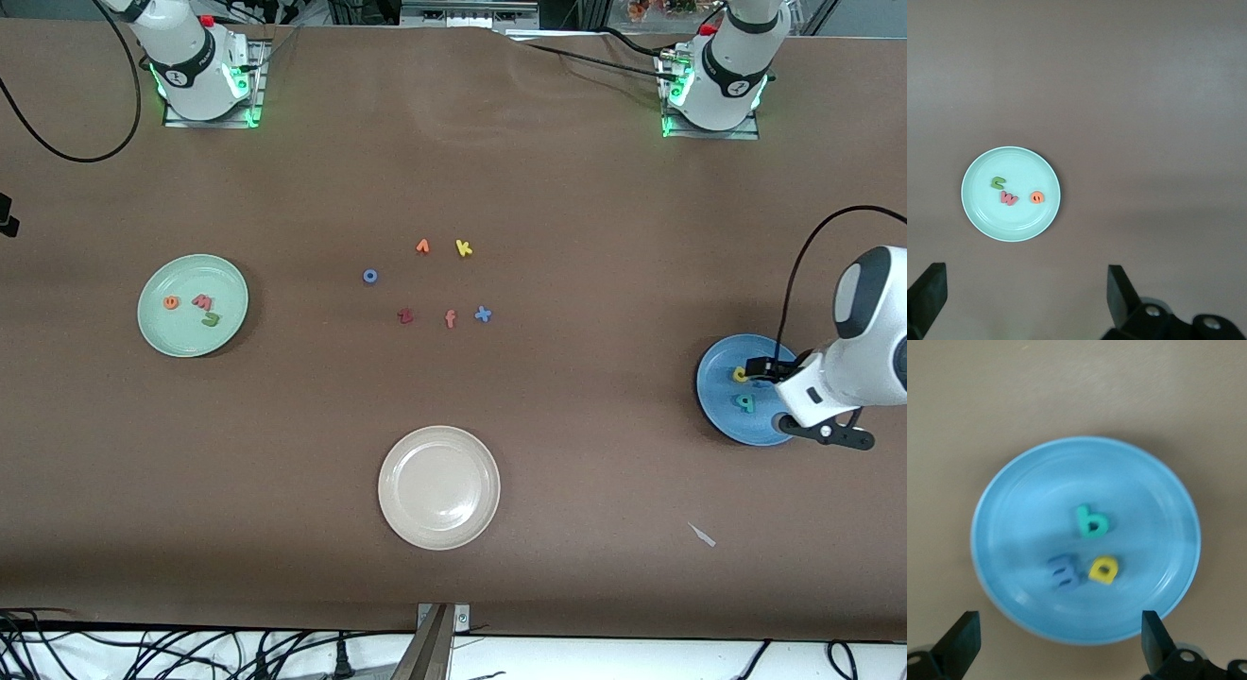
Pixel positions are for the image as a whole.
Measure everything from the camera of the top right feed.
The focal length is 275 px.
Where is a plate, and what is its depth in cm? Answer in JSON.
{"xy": [982, 213], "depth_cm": 57.2}
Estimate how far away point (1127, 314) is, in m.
0.11
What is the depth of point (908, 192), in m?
0.58
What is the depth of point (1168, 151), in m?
0.55
